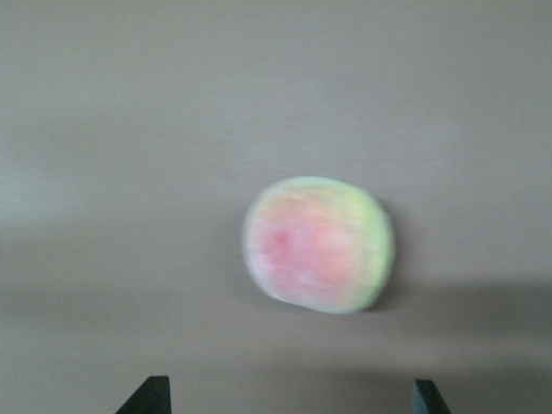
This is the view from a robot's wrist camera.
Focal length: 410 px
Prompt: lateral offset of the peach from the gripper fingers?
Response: 0.009 m right

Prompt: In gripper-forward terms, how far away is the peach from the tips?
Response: 0.036 m

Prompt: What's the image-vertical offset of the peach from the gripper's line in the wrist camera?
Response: 0.052 m up

